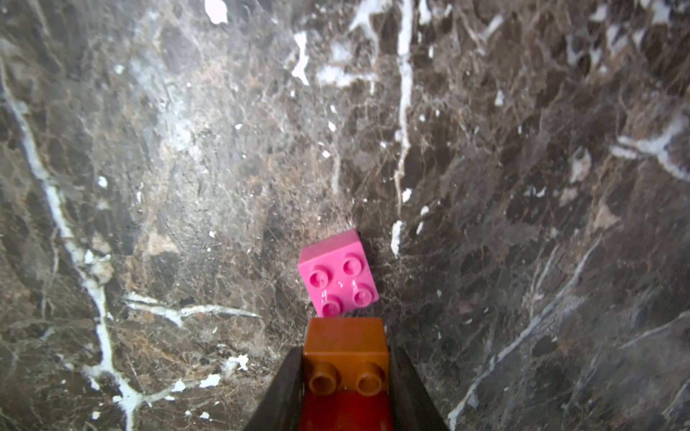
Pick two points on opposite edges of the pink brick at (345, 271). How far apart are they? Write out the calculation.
True size ≈ 3.1 cm
Edge pixels: (305, 286), (368, 264)
Size in the image = sqrt((368 - 305)^2 + (286 - 264)^2) = 67 px
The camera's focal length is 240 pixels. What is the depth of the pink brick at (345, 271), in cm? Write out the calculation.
Depth = focal length * true size / size in the image = 240 * 3.1 / 67 = 11.1 cm
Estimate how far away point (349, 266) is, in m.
0.114
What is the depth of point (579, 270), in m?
0.147
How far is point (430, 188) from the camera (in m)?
0.127
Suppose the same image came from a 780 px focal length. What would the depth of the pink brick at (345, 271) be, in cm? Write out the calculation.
Depth = focal length * true size / size in the image = 780 * 3.1 / 67 = 36.1 cm
